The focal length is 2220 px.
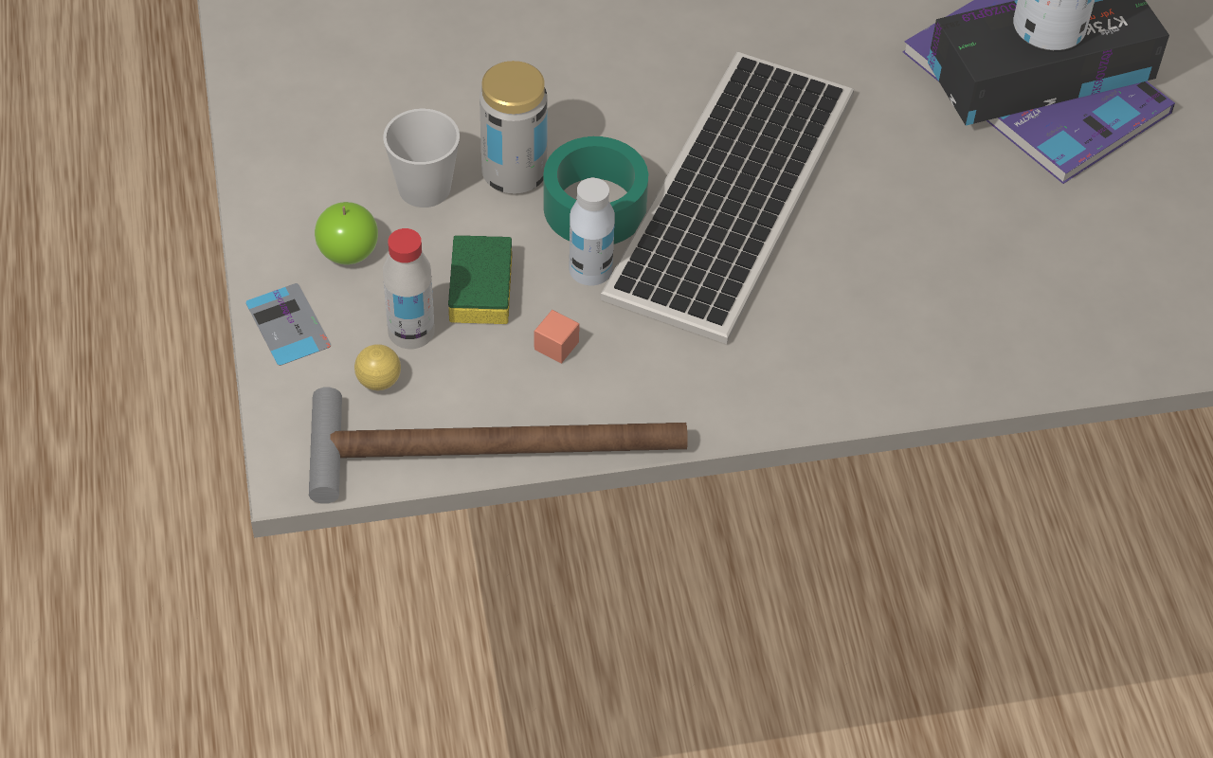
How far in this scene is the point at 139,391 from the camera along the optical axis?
3.123 meters

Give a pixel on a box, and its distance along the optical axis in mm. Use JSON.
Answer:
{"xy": [1036, 76], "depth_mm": 2236}

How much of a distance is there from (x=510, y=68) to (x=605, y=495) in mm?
1015

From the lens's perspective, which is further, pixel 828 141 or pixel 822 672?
pixel 822 672

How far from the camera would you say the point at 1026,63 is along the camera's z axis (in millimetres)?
2227

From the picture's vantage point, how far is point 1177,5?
7.871 ft

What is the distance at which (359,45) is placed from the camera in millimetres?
2331

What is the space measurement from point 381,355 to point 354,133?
1.060 ft

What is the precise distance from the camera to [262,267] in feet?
7.045

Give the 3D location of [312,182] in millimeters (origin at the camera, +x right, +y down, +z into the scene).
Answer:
(-293, -196, 2215)

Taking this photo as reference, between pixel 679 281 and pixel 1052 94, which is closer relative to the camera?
pixel 679 281

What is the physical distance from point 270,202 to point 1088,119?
83.2cm

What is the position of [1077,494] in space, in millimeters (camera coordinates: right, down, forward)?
(648, 158, 3058)

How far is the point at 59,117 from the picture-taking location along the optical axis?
3.434m

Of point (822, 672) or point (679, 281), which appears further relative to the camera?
point (822, 672)

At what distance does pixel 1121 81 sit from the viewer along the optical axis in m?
2.290

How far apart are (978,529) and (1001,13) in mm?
952

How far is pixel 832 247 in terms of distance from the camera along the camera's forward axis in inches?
85.84

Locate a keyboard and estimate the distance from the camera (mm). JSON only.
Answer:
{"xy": [728, 198], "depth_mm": 2197}
